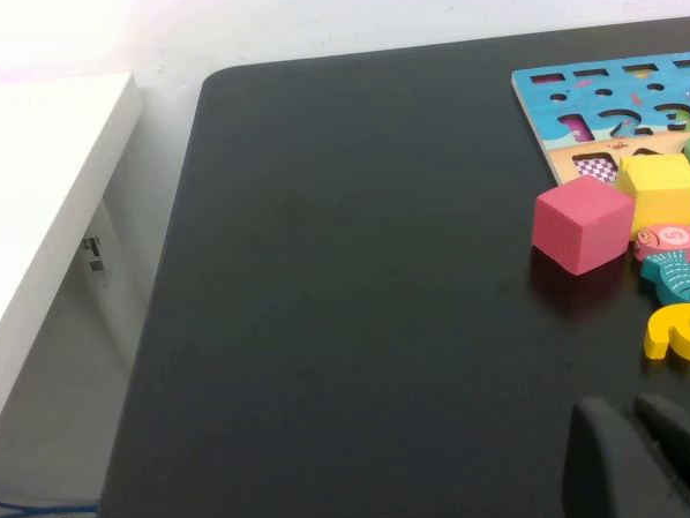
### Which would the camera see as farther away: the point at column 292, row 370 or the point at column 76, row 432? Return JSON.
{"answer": "point at column 76, row 432"}

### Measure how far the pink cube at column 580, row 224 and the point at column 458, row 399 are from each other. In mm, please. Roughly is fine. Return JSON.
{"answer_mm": 120}

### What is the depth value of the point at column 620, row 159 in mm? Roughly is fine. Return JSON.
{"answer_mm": 432}

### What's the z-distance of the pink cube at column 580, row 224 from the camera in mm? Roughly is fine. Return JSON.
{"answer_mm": 375}

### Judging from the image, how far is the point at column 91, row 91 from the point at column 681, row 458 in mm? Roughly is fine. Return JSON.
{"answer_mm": 625}

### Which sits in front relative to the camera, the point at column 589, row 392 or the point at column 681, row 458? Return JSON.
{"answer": "point at column 681, row 458"}

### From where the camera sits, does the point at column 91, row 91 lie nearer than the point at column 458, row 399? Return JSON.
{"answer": false}

